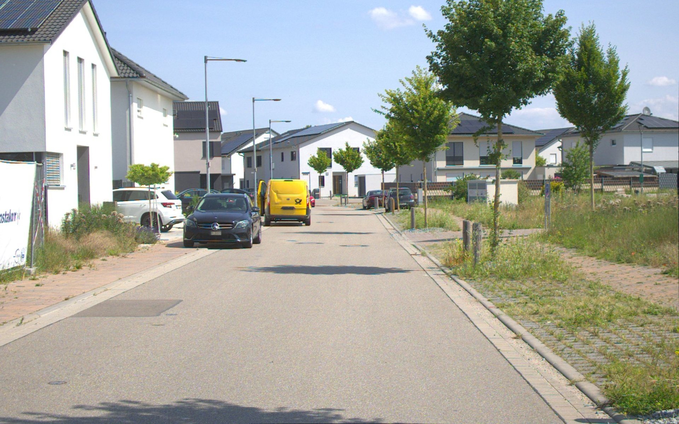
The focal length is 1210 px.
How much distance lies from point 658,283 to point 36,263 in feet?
34.8

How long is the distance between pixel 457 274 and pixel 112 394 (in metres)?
12.8

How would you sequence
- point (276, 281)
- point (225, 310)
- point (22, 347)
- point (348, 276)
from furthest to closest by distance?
point (348, 276), point (276, 281), point (225, 310), point (22, 347)

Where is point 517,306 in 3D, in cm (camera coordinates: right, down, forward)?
(229, 125, 1545)

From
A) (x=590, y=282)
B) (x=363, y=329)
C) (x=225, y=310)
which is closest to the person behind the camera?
(x=363, y=329)

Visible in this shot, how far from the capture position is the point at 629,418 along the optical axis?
8.03 m

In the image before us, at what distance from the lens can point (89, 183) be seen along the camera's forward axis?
1473 inches

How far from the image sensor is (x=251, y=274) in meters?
21.5

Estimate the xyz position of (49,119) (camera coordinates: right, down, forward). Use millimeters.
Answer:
(-7901, -2409, 33299)

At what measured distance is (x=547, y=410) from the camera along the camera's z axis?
8512 mm

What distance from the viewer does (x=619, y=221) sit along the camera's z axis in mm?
28325

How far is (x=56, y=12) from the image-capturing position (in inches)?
1372

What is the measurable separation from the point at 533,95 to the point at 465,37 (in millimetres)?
1622

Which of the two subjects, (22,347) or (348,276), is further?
(348,276)

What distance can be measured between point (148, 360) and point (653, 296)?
776cm

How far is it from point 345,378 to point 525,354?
87.6 inches

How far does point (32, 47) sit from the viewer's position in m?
33.3

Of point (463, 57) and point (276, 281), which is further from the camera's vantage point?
point (463, 57)

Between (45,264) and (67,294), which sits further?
(45,264)

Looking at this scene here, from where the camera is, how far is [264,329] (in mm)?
13273

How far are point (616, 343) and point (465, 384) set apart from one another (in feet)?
8.58

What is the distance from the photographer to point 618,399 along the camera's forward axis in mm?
8488

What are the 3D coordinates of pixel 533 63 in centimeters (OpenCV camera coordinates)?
(349, -255, 2156)
